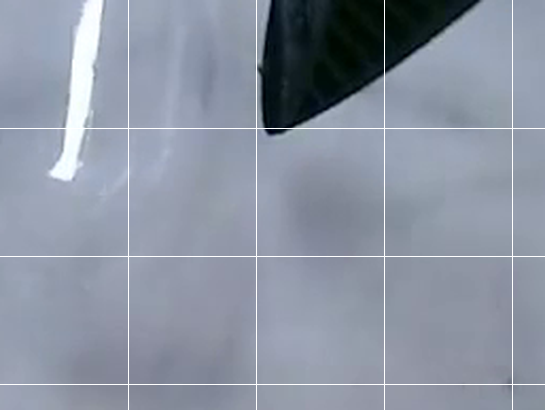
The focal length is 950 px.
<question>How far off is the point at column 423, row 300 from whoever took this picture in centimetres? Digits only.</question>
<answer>13.7</answer>
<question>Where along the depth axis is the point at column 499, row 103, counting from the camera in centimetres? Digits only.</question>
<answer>14.8</answer>
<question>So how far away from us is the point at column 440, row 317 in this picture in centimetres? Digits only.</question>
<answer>13.6</answer>
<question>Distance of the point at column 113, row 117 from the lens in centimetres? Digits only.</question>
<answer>14.3</answer>
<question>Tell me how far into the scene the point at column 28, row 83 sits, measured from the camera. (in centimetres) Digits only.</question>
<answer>14.3</answer>
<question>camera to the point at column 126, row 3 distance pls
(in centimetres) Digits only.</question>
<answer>14.9</answer>
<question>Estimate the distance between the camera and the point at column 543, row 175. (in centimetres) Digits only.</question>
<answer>14.5</answer>
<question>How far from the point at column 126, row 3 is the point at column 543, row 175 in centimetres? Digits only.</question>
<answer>6.9</answer>
